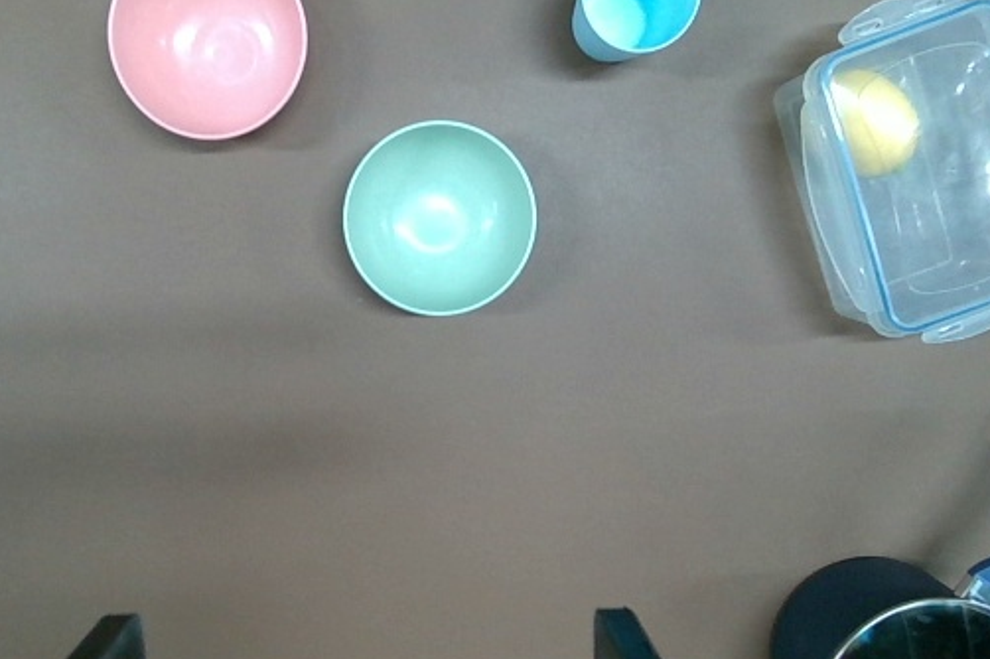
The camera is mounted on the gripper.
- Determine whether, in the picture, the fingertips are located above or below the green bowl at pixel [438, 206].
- In the picture, the fingertips are below the green bowl at pixel [438, 206].
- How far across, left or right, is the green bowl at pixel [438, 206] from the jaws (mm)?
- It's 27 mm to the right.
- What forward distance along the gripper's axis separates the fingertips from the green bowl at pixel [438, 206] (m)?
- 0.430 m forward.
